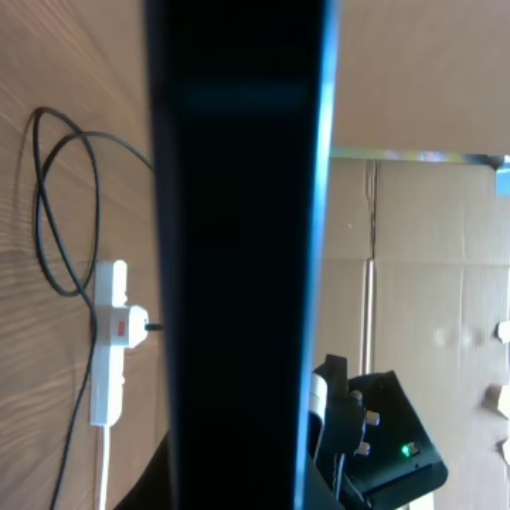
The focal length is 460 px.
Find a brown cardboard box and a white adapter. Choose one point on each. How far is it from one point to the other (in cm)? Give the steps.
Brown cardboard box: pixel (468, 252), depth ~ 95.1 cm
White adapter: pixel (121, 319), depth ~ 55.4 cm
Gap across the image ~ 62.2 cm
Depth gap = 95.1 - 55.4 = 39.7 cm
Straight-line distance = sqrt(gap across the image**2 + depth gap**2) = sqrt(62.2**2 + 39.7**2) = 73.8 cm
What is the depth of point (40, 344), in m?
0.427
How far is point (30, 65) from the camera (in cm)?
39.2
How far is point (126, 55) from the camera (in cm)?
64.7
